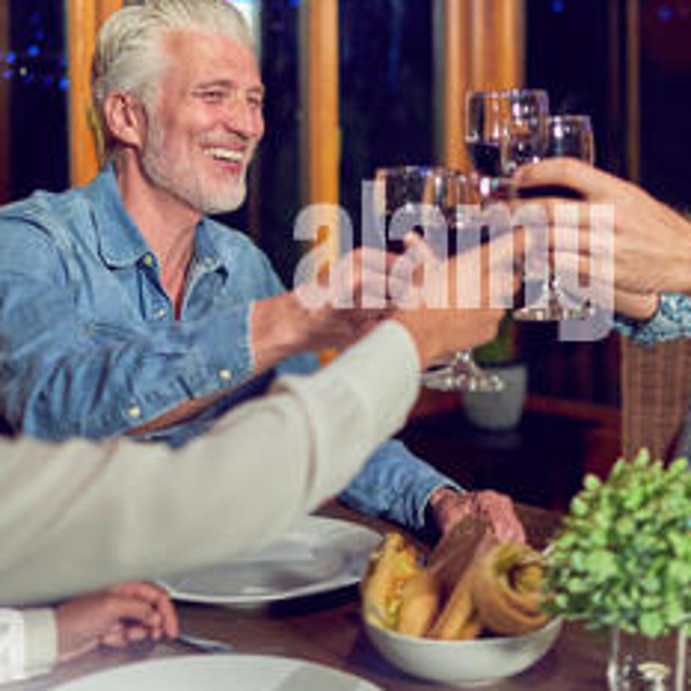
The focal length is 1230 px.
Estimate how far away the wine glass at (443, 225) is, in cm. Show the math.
Edge pixels: (426, 165), (447, 391)
Real size ≈ 24.3 cm
Size in the image = √((447 - 426)² + (391 - 165)²) = 227 px
Distance = focal length × real size / size in the image = 1230 × 24.3 / 227 = 131.7 cm
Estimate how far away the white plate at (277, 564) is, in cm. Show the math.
Edge pixels: (165, 590), (381, 536)
Real size ≈ 24.1 cm
Size in the image = √((381 - 165)² + (590 - 536)²) = 223 px
Distance = focal length × real size / size in the image = 1230 × 24.1 / 223 = 132.9 cm
